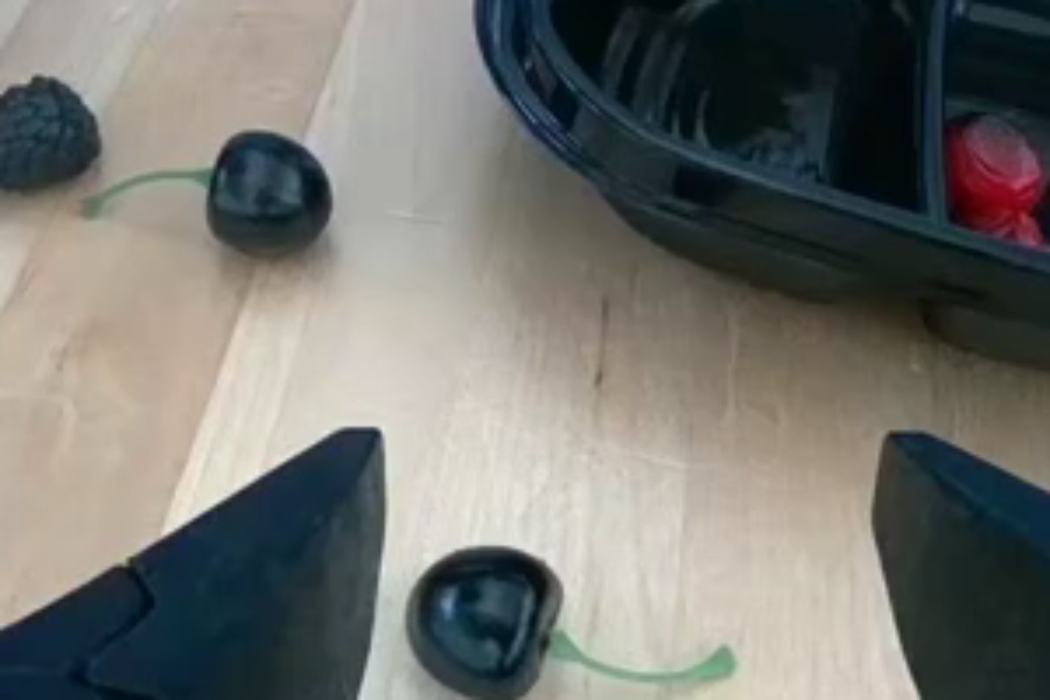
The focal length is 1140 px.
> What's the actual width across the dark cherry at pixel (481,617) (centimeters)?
The dark cherry at pixel (481,617): about 2.4 centimeters.
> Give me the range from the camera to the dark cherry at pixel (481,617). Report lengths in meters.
It's about 0.180 meters away.
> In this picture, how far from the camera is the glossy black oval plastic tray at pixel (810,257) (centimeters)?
The camera is 20.1 centimeters from the glossy black oval plastic tray at pixel (810,257).
